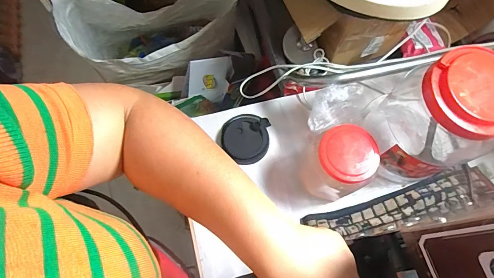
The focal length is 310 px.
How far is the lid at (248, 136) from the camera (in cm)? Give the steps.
Opposite edges: (245, 113), (245, 165)
Actual size ≈ 9.4 cm
Size in pixels = 165 - 113 = 52 px
Depth = focal length * actual size / size in pixels = 310 * 9.4 / 52 = 56.0 cm
